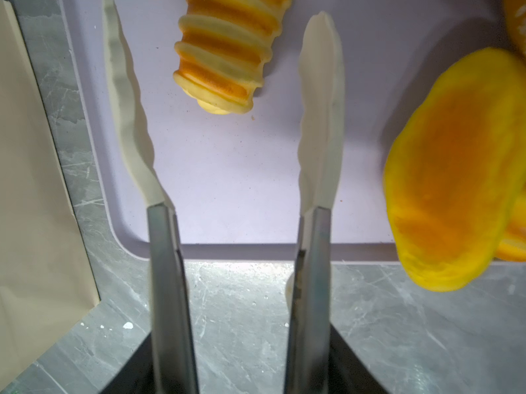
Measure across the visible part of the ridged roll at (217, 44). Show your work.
Real size ≈ 5.5 cm
Opposite edges: (182, 33), (269, 61)
Size in the image = √((269 - 182)² + (61 - 33)²) = 91 px
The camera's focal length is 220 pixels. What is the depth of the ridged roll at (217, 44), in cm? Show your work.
Depth = focal length · real size / size in the image = 220 · 5.5 / 91 = 13.3 cm
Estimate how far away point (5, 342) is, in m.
0.166
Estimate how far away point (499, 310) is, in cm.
17.2
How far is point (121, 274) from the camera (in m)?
0.234
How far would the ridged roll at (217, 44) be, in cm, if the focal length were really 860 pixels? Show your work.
Depth = focal length · real size / size in the image = 860 · 5.5 / 91 = 52.0 cm
